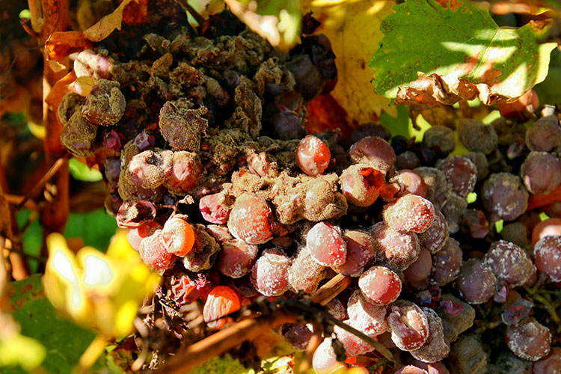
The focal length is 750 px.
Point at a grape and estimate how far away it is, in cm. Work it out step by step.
Pixel: (432, 340)
Edge pixels: (431, 362), (434, 312)
Size in pixels = sqrt((434 - 431)**2 + (362 - 312)**2) = 50 px
True size ~ 1.5 cm
Depth = focal length * true size / size in pixels = 750 * 1.5 / 50 = 22.5 cm
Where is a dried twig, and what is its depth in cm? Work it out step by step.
Pixel: (42, 182)
Edge pixels: (16, 209), (64, 158)
Size in pixels = sqrt((64 - 16)**2 + (209 - 158)**2) = 70 px
True size ~ 2.7 cm
Depth = focal length * true size / size in pixels = 750 * 2.7 / 70 = 28.9 cm
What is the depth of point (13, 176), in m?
0.30
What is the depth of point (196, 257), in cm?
22.3
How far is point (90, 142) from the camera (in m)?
0.24
